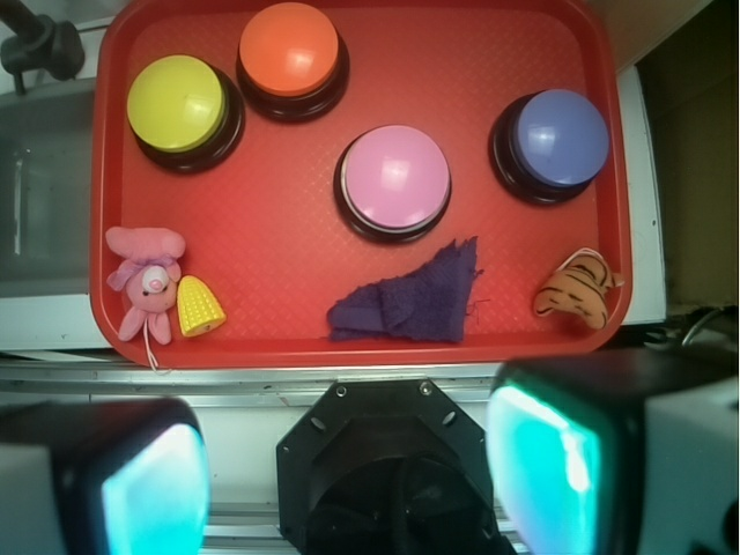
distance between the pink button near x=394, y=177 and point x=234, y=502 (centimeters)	27
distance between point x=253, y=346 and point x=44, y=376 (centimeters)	18
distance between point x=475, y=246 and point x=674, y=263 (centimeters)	18
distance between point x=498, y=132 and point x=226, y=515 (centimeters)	36
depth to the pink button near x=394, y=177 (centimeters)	26
